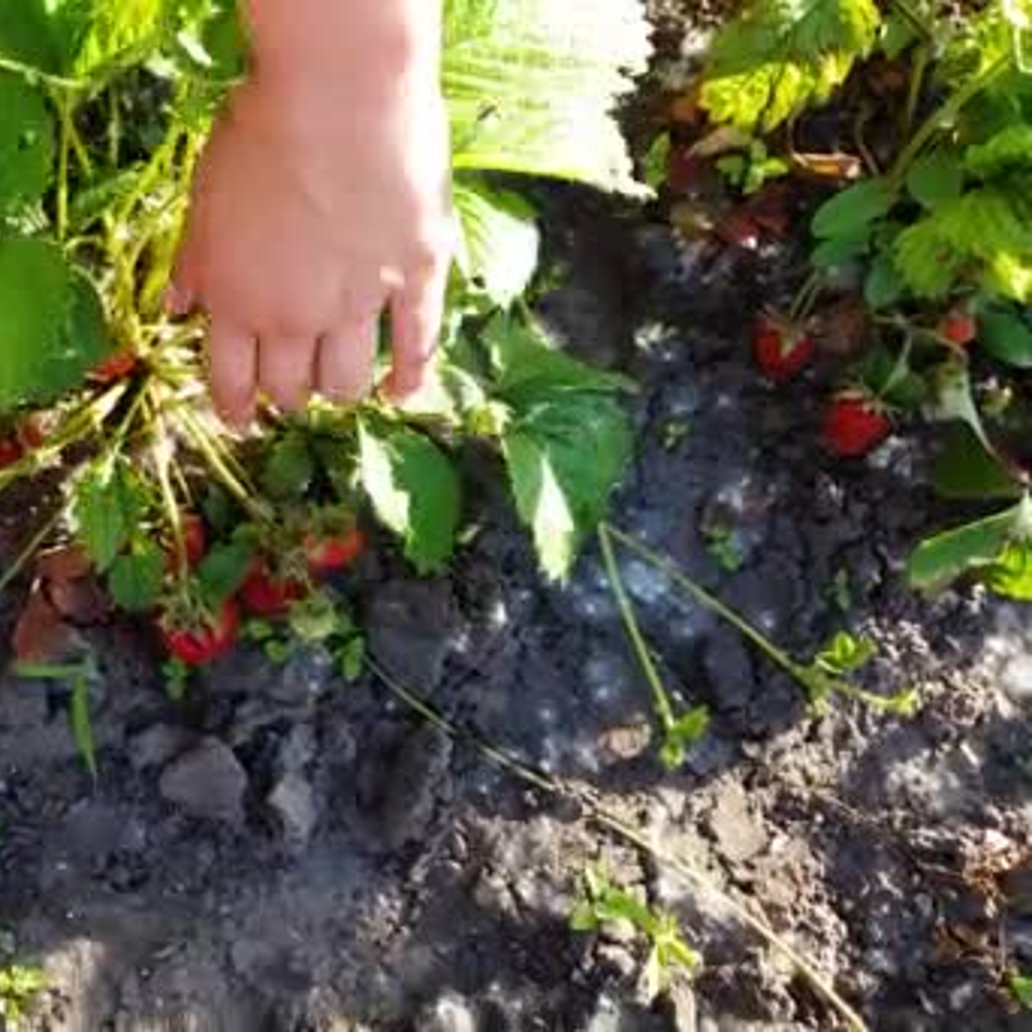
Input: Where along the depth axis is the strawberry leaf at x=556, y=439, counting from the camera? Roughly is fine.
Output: 41 inches.
